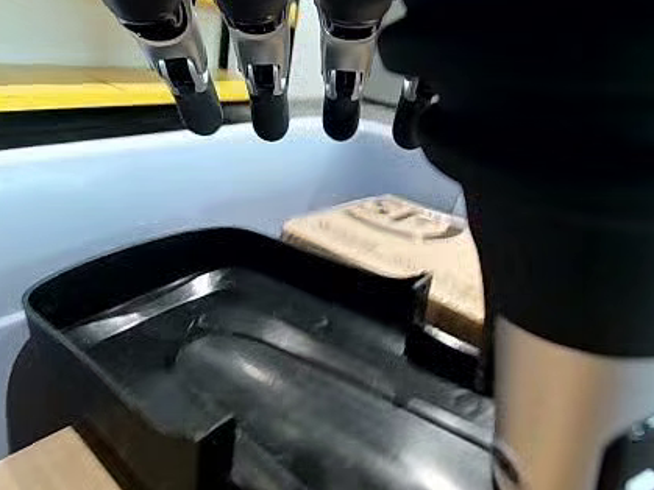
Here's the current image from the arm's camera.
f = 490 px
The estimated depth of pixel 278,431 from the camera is 19.4 cm.
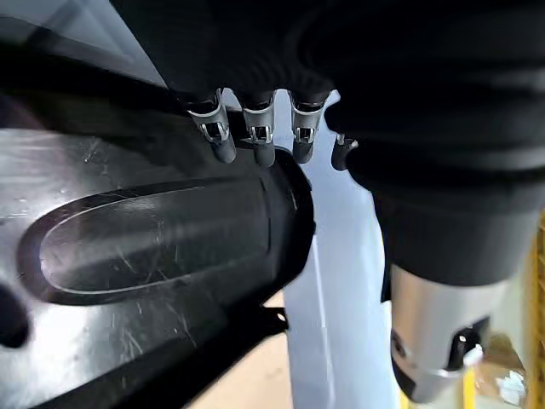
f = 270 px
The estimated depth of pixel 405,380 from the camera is 8.6 cm.
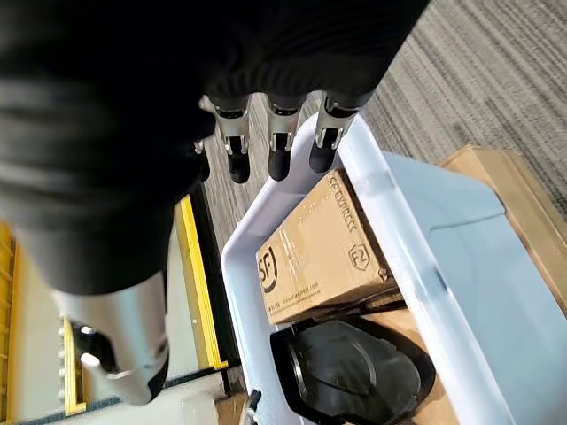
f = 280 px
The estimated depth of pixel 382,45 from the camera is 6.6 cm.
